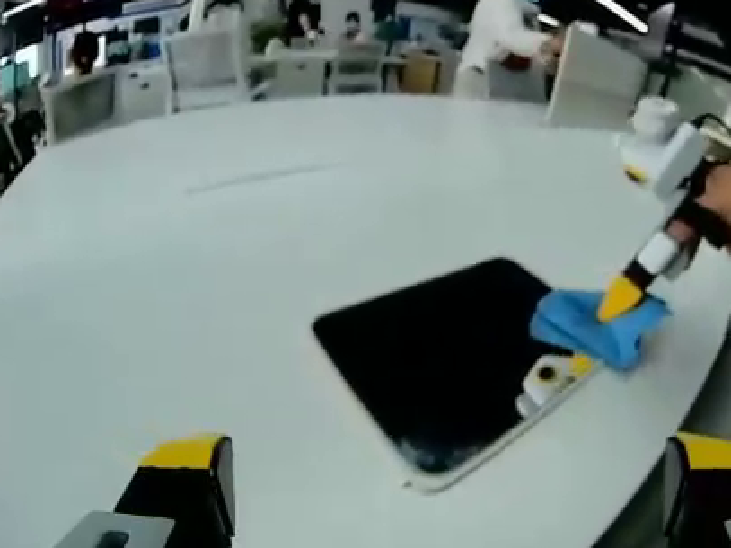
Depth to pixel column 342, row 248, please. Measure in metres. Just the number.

0.407

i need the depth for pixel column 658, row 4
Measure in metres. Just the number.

2.751

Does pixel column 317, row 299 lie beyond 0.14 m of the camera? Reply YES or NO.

YES

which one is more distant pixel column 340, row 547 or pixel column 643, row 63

pixel column 643, row 63

